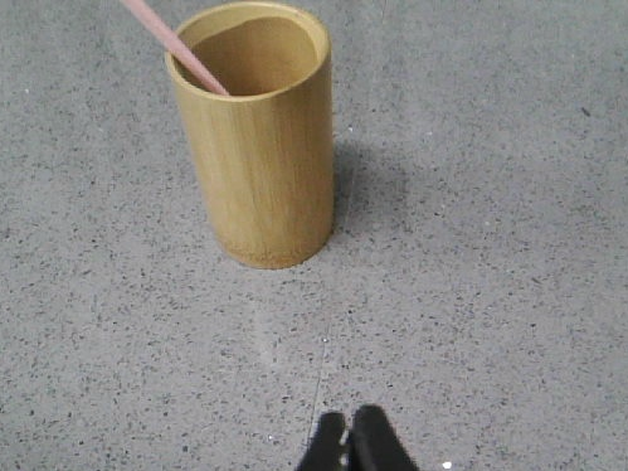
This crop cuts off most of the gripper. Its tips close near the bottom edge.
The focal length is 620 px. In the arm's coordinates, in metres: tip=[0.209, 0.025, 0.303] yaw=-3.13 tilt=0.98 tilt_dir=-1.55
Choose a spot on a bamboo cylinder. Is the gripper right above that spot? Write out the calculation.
Bamboo cylinder: pixel (258, 139)
Going straight down, the gripper lands: below the picture
Offset right in the picture ≈ -0.048 m
Offset up in the picture ≈ 0.193 m
Picture right, in the arm's axes = (cos(yaw), sin(yaw)) = (cos(-3.13), sin(-3.13)) = (-1.000, -0.012)
Picture up, in the arm's axes = (-sin(yaw), cos(yaw)) = (0.012, -1.000)
Move = offset right × picture right + offset up × picture up = -0.048 × (-1.000, -0.012) + 0.193 × (0.012, -1.000) = (0.050, -0.192) m
Goal = tip + move = (0.209, 0.025) + (0.050, -0.192) = (0.259, -0.167) m
Length of the move = √(0.050² + (-0.192)²) = 0.198 m
Lined up (within 0.02 m)? 0.198 ≥ 0.02, so no
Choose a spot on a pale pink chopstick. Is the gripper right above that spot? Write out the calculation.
Pale pink chopstick: pixel (174, 45)
Going straight down, the gripper lands: below the picture
Offset right in the picture ≈ -0.085 m
Offset up in the picture ≈ 0.225 m
Picture right, in the arm's axes = (cos(yaw), sin(yaw)) = (cos(-3.13), sin(-3.13)) = (-1.000, -0.012)
Picture up, in the arm's axes = (-sin(yaw), cos(yaw)) = (0.012, -1.000)
Move = offset right × picture right + offset up × picture up = -0.085 × (-1.000, -0.012) + 0.225 × (0.012, -1.000) = (0.088, -0.224) m
Goal = tip + move = (0.209, 0.025) + (0.088, -0.224) = (0.297, -0.199) m
Length of the move = √(0.088² + (-0.224)²) = 0.241 m
Lined up (within 0.02 m)? 0.241 ≥ 0.02, so no
